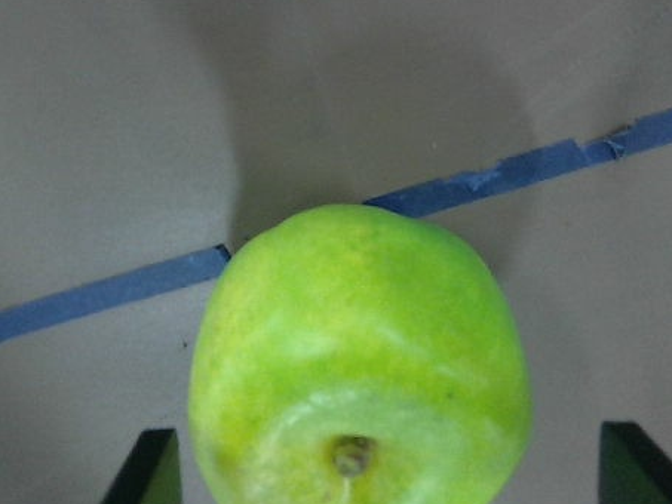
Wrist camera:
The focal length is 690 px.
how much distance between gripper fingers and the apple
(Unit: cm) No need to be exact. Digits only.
3
